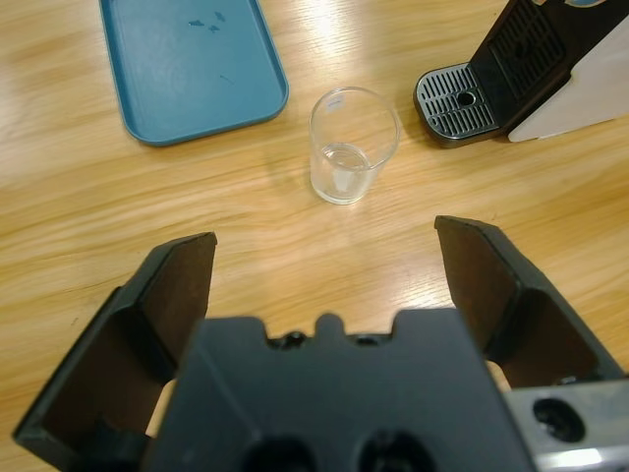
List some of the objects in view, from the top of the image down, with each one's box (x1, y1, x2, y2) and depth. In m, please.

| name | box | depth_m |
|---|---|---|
| blue tray | [100, 0, 288, 146] | 0.313 |
| black coffee machine | [414, 0, 629, 148] | 0.241 |
| clear glass cup | [310, 87, 400, 205] | 0.316 |

